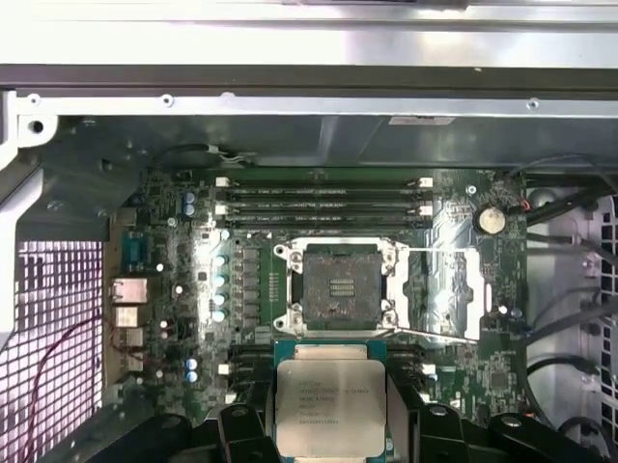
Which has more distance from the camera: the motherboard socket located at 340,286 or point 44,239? motherboard socket located at 340,286
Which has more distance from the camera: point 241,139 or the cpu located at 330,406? point 241,139
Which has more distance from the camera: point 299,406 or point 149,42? point 149,42
